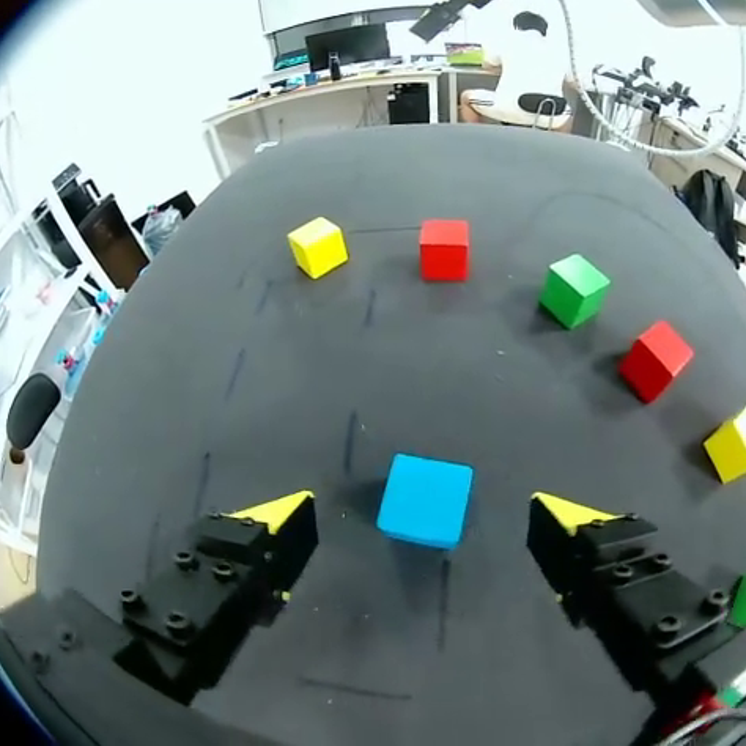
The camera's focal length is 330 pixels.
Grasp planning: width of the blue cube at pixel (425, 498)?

3.0 cm

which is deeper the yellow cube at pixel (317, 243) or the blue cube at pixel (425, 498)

the yellow cube

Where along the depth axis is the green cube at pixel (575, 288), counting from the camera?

17.0 cm

